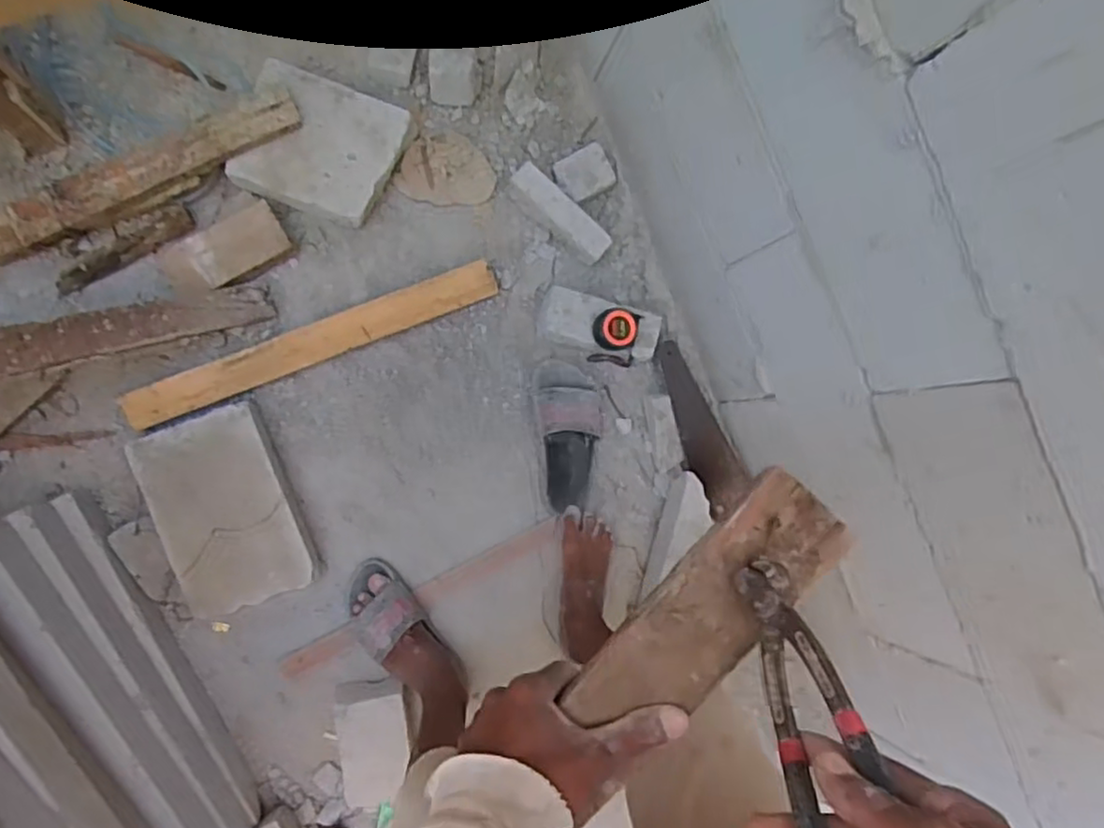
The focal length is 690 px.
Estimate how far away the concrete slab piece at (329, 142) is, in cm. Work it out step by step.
Edges: (254, 87), (405, 146)
Real span ~ 27.0 cm
Span in the image = sqrt((405 - 254)**2 + (146 - 87)**2) = 162 px
Depth = focal length * real span / span in the image = 690 * 27.0 / 162 = 115.0 cm
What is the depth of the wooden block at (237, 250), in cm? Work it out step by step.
Edges: (172, 278), (281, 224)
Real span ~ 20.1 cm
Span in the image = sqrt((281 - 172)**2 + (278 - 224)**2) = 122 px
Depth = focal length * real span / span in the image = 690 * 20.1 / 122 = 113.7 cm
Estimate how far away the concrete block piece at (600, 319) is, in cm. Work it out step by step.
Edges: (540, 308), (658, 343)
Real span ~ 21.6 cm
Span in the image = sqrt((658 - 540)**2 + (343 - 308)**2) = 123 px
Depth = focal length * real span / span in the image = 690 * 21.6 / 123 = 121.2 cm
